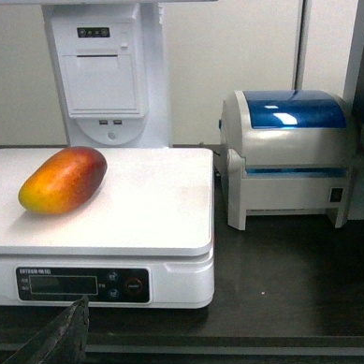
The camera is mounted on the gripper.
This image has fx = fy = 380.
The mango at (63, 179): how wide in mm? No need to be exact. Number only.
57
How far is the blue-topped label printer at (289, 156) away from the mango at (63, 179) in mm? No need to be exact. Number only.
279
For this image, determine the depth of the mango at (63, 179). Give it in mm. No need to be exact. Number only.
386
